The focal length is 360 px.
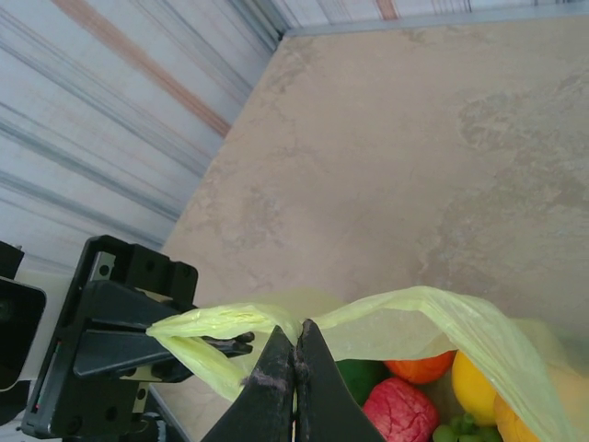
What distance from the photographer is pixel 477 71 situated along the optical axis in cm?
47.7

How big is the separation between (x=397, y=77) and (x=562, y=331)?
399 millimetres

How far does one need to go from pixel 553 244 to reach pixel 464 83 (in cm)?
24.4

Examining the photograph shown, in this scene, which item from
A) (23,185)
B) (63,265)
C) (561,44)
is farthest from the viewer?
(63,265)

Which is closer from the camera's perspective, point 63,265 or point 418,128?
point 418,128

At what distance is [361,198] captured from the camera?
1.642 feet

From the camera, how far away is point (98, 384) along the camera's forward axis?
177 millimetres

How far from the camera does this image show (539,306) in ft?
1.11

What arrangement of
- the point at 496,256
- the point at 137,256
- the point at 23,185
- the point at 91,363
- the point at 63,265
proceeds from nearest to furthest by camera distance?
the point at 91,363 < the point at 137,256 < the point at 496,256 < the point at 23,185 < the point at 63,265

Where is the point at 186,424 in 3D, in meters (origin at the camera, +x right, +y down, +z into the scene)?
(-0.153, 0.296, 0.518)

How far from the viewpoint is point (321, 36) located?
0.71 meters

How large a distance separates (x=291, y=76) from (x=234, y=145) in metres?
0.17

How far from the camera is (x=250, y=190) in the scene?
0.64 meters

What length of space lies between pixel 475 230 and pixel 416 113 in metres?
0.20

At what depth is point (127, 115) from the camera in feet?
2.23

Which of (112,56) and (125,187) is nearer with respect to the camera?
(112,56)

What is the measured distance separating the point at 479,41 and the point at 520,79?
95 mm

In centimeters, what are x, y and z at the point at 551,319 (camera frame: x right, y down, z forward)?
(23.7, 9.2, 32.8)

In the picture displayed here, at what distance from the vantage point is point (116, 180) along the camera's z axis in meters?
0.70

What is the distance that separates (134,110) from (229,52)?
24.5 cm

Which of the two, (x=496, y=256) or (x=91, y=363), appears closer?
(x=91, y=363)

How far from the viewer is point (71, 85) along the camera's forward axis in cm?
60.7

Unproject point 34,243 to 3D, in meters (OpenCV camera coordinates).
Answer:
(-0.458, 0.044, 0.638)
